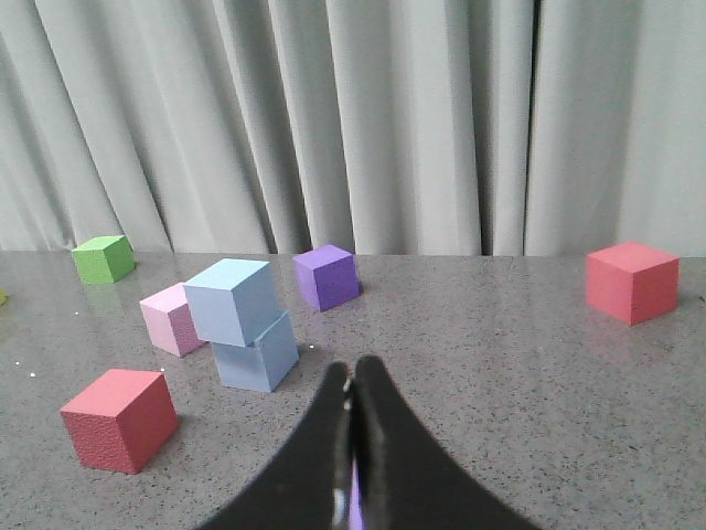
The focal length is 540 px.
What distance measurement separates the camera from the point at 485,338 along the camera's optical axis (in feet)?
1.882

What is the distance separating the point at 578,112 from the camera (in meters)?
0.662

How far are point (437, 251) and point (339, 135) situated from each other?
8.99 inches

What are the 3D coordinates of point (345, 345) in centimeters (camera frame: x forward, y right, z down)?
(60.3, -0.4, 10.3)

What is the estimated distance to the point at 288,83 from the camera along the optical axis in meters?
0.772

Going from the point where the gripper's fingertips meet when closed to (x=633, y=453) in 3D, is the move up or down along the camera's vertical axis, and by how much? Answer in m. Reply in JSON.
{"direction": "down", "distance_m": 0.116}

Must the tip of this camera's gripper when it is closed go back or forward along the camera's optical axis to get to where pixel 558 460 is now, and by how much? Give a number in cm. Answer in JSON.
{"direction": "forward", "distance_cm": 29.2}

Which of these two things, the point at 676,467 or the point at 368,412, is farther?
the point at 676,467

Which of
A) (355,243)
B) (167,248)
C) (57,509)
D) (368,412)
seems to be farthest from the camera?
(167,248)

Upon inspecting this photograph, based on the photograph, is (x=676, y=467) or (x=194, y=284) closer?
(x=676, y=467)

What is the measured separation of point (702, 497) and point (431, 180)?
49.8 cm

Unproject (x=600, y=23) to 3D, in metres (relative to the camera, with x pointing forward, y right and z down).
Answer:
(0.622, 0.285, -0.259)

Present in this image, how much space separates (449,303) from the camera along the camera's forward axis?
657mm

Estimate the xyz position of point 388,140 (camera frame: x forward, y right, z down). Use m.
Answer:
(0.789, 0.057, -0.162)

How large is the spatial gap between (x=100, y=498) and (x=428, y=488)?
0.460 metres

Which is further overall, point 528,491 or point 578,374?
point 578,374

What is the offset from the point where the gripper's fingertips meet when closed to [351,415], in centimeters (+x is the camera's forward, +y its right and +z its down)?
(-2.5, -0.3, -0.4)

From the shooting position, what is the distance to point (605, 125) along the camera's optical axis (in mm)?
677

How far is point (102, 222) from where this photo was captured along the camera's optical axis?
1.024 meters

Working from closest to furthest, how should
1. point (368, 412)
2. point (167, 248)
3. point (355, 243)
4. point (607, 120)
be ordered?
point (368, 412) → point (607, 120) → point (355, 243) → point (167, 248)

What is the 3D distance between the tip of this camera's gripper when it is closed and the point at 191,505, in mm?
367

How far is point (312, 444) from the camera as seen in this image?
0.081 metres

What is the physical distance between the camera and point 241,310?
19.64 inches

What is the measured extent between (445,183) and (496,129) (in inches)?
3.95

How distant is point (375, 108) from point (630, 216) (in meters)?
0.370

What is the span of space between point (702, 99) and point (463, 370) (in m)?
0.414

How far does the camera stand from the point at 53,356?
68.2cm
